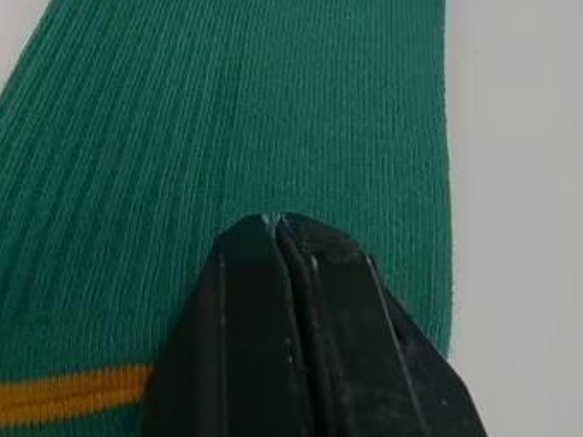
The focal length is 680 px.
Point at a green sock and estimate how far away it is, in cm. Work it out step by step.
Pixel: (231, 62)
Endpoints: (5, 87), (450, 271)
Span in pixels = √((450 - 5)² + (271 - 87)²) = 482 px
Real span ≈ 7.7 cm
Distance = focal length · real span / span in pixels = 680 · 7.7 / 482 = 10.9 cm
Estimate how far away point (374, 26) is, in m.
0.12
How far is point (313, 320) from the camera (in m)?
0.07
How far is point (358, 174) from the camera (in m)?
0.11
